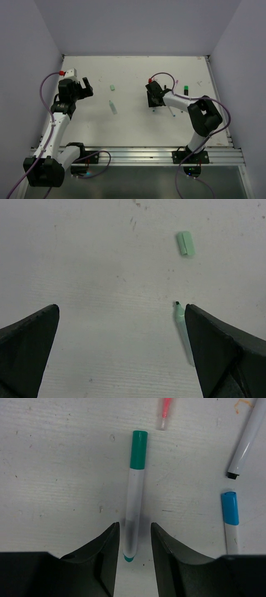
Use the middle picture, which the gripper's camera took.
Input: Would a ruler show the pale green cap near (x=185, y=243) as wider than 4.3 centimetres? Reply YES or NO.
Output: NO
Input: how long the pale green cap near (x=185, y=243) in real life
Measure in centimeters. Just the number.
Output: 4.5
Input: From the camera, how far is the pale green cap near (x=185, y=243) in centimeters? Just the number.
Output: 36.1
